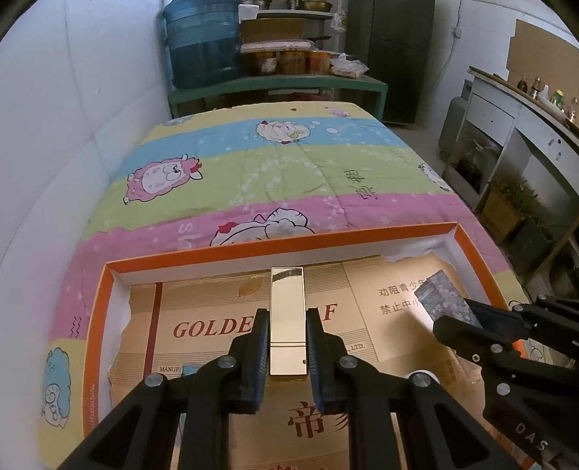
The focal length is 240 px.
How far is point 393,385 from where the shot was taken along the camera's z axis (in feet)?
0.21

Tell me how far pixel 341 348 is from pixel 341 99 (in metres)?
2.29

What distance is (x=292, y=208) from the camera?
0.23 m

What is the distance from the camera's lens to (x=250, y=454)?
89 mm

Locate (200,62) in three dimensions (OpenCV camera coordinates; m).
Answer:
(-0.300, -0.599, 0.625)

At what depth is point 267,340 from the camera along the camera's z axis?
0.10m

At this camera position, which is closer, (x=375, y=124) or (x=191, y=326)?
(x=191, y=326)

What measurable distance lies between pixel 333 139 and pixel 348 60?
0.75 m

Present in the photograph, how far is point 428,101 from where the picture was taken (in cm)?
163.0

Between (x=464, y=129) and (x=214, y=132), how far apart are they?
4.346 ft

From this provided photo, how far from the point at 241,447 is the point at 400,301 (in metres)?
0.15

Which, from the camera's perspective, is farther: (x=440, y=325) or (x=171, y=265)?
(x=171, y=265)

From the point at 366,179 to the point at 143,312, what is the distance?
0.877ft

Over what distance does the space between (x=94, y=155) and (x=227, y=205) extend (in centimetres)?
25.9

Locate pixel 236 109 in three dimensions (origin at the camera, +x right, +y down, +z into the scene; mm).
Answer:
(-113, -274, 462)

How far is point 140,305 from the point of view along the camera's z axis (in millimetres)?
154

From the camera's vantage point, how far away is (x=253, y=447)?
92mm

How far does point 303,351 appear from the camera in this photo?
0.327ft

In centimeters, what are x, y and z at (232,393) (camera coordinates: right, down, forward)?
(-1.9, 5.2, 6.4)

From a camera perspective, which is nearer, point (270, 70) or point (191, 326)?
point (191, 326)

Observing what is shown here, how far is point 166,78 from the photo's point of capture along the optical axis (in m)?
0.62

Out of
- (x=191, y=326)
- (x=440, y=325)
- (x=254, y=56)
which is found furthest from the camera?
(x=254, y=56)

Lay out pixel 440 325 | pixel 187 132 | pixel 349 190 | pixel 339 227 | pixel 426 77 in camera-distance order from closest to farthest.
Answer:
pixel 440 325 → pixel 339 227 → pixel 349 190 → pixel 187 132 → pixel 426 77
